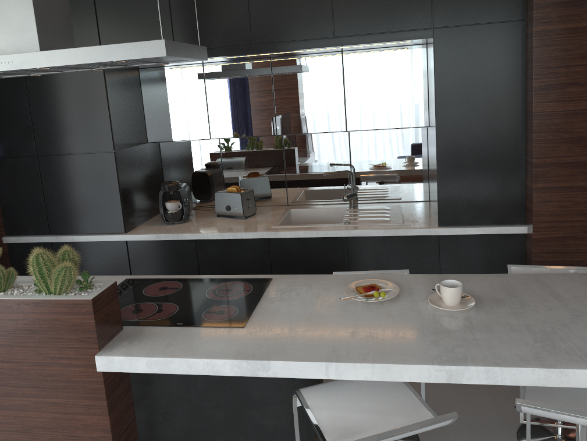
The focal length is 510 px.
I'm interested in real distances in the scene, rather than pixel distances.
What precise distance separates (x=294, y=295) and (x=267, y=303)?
0.13m

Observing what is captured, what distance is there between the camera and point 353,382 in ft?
6.00

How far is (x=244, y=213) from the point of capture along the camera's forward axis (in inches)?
142

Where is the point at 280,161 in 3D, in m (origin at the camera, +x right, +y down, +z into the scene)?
(-0.10, -0.45, 3.87)

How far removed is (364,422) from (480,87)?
201 cm

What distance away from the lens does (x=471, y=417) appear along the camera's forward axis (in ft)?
8.57

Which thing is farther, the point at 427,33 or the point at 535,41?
the point at 427,33

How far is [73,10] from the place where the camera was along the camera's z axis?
316 centimetres

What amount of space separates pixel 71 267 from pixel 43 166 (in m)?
1.87

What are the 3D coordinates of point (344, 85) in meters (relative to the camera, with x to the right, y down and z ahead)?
(0.35, -0.92, 3.45)

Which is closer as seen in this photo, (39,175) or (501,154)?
(501,154)

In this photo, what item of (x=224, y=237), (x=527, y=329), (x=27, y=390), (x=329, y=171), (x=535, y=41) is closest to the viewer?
(x=527, y=329)

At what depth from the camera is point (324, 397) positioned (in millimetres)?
1760

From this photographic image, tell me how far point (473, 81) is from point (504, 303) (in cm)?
137

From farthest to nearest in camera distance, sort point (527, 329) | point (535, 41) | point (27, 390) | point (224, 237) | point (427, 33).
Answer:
point (224, 237), point (427, 33), point (535, 41), point (27, 390), point (527, 329)

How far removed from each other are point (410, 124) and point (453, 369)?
2114 mm

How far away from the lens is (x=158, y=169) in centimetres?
399

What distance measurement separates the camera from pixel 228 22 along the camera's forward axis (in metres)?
3.01

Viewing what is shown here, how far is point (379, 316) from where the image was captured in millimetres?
2033

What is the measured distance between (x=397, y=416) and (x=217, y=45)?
232 centimetres

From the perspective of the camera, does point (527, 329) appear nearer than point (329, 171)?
Yes

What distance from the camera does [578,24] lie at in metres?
2.56

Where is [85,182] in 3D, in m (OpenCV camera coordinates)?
(-1.40, -0.26, 3.46)
